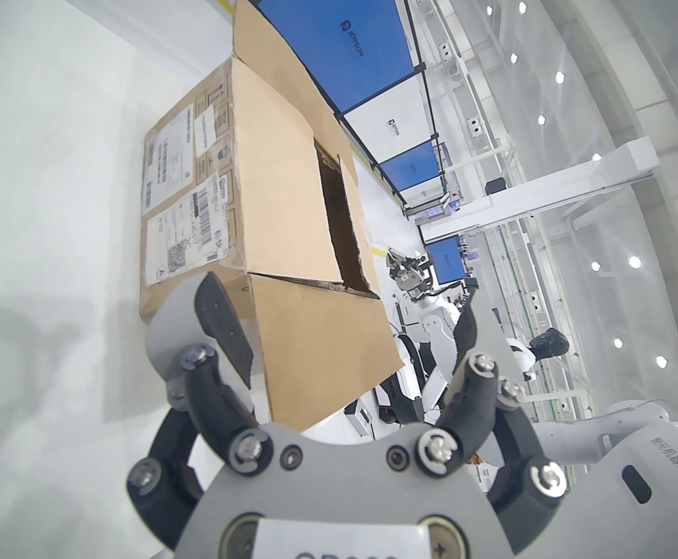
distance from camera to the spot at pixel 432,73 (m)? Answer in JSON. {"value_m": 4.96}
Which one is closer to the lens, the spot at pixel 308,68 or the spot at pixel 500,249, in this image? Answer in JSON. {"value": "spot at pixel 308,68"}
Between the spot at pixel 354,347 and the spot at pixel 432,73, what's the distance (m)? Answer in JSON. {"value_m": 6.59}
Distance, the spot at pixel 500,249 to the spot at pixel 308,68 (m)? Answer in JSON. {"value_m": 5.99}
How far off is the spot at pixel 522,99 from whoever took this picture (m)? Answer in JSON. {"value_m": 5.05}
